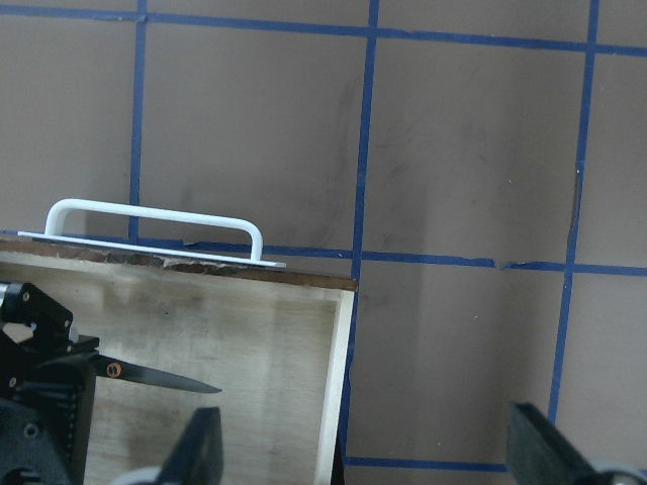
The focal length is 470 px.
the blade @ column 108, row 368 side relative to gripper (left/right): Left.
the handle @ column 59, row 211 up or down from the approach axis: Up.
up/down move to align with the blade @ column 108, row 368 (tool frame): Down 5.0 cm.
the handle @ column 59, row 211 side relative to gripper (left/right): Left.
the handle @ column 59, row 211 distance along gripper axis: 20.5 cm.
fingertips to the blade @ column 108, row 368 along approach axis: 17.9 cm.
